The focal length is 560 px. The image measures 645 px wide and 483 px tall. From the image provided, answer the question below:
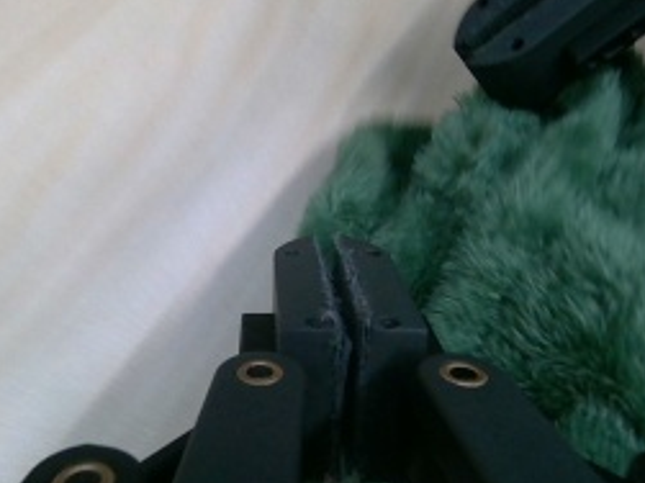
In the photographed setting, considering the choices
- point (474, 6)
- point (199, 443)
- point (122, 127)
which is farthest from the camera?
point (122, 127)

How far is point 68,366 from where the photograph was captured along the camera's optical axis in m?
0.137

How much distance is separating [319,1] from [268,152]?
75 mm

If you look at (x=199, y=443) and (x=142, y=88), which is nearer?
(x=199, y=443)

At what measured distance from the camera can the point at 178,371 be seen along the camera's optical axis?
141mm

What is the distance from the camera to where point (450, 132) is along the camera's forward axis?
0.487 ft

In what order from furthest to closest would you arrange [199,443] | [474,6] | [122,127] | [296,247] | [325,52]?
[325,52]
[122,127]
[474,6]
[296,247]
[199,443]

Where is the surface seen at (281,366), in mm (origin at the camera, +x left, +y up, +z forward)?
(6, -17, 75)

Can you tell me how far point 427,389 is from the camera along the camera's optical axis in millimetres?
73

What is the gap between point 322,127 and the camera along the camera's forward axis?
185mm

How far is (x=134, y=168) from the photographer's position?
0.167 m

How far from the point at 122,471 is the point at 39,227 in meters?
0.116

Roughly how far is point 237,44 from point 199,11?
0.072 feet

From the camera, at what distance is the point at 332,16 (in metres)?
0.210

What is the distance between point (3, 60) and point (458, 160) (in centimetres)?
15.2

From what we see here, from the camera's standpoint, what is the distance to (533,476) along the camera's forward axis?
5.8cm

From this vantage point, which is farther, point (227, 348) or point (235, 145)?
point (235, 145)

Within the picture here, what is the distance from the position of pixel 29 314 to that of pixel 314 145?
0.323ft

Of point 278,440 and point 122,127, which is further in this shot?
point 122,127

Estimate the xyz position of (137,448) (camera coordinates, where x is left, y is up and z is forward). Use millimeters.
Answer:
(45, -50, 131)

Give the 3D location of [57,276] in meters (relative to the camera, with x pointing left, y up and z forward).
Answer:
(0.073, -0.010, 0.148)

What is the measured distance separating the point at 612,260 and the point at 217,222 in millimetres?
101

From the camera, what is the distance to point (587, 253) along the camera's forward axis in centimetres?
12.5
